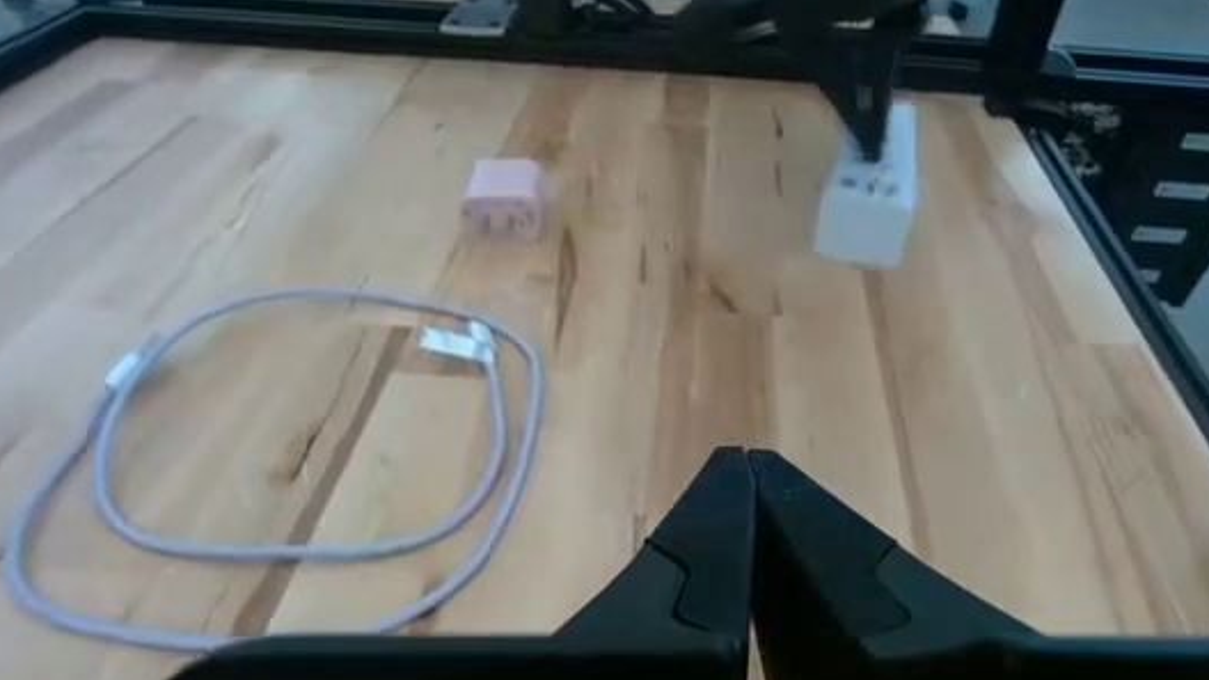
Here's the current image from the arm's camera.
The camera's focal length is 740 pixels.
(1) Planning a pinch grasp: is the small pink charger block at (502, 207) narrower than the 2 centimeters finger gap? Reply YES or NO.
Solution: NO
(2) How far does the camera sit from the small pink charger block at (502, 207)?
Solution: 42.3 centimeters
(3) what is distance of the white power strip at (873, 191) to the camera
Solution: 39.6 centimeters
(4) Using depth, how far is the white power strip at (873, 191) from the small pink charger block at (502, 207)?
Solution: 20.7 centimeters
